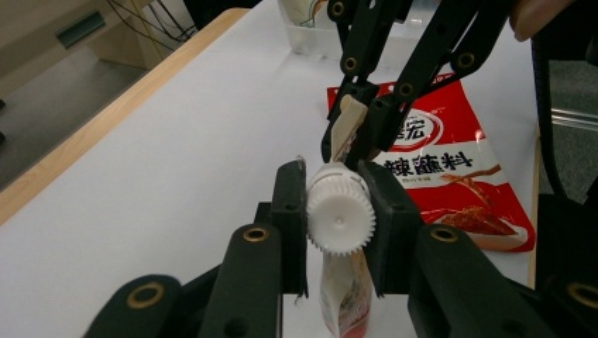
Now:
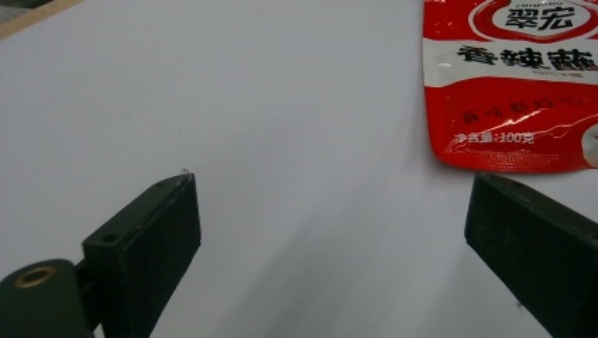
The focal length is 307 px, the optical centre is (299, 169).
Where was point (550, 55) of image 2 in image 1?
[414, 161]
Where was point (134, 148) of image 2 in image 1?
hidden
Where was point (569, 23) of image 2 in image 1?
[422, 133]
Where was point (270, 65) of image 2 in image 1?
[231, 200]
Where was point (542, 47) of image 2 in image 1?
[408, 154]
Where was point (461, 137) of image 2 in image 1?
hidden
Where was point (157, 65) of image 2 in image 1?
[146, 215]
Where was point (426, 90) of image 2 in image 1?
hidden
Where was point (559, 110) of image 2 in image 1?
hidden
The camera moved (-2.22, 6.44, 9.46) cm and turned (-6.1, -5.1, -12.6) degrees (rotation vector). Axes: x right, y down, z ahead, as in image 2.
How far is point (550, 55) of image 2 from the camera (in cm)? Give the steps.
Same point in image 1: (414, 161)
Lens distortion: small
With the camera's turn undone = (414, 161) rotated by (6.1, 5.1, 12.6) degrees = (449, 157)
Disparity in y = 157 - 55 = 102 px
Pixels from centre = 157 - 169 = -12 px
Depth = (focal length * move down - pixels from centre * move ahead) / disparity = (307 * 6.44 - (-12) * 9.46) / 102 = (1977.08 - (-113.52)) / 102 = 2090.6 / 102 = 20.5 cm
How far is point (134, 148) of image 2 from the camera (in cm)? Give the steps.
Same point in image 1: hidden, so can't triangulate
Estimated depth ~ 19.6 cm
